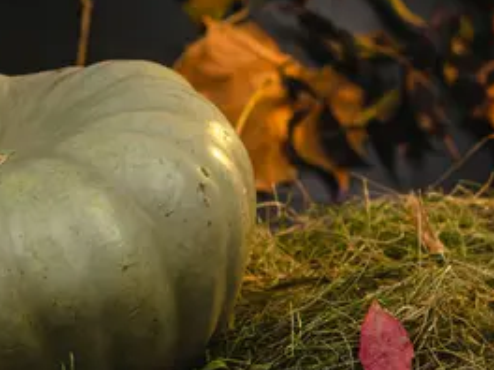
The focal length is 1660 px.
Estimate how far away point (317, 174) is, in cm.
159.0
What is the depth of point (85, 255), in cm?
103.9
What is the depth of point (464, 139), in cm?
159.2
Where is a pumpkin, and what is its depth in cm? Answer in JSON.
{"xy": [34, 236], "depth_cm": 103.9}
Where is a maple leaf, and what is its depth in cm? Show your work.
Position in the image: (272, 99)
Opposite edges: (197, 40), (348, 176)
Size in pixels = sqrt((348 - 197)^2 + (176 - 40)^2) = 203 px
True size: about 19.1 cm
Distance = focal length * true size / size in pixels = 1660 * 19.1 / 203 = 156.2 cm
